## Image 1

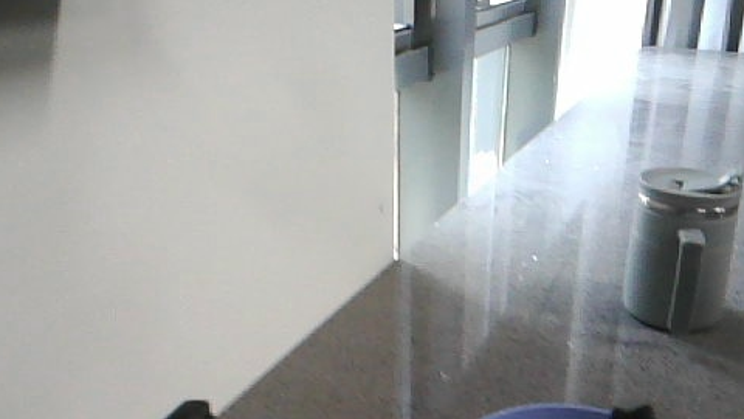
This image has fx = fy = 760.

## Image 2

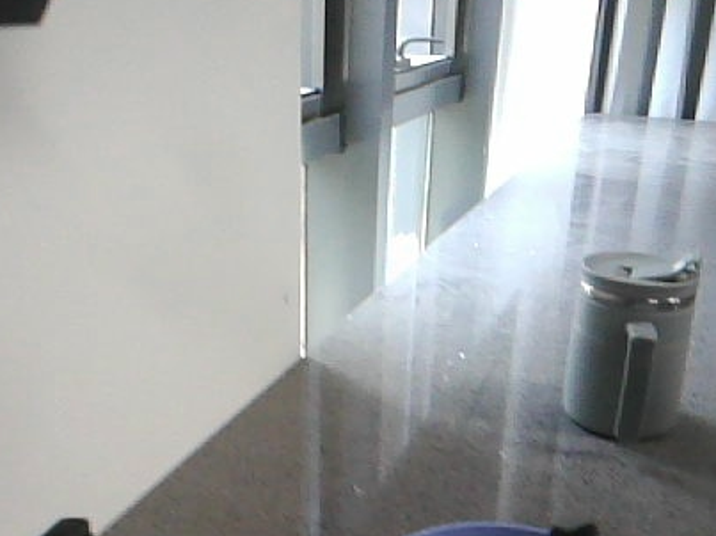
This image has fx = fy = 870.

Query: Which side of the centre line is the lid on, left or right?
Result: right
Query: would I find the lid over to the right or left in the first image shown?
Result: right
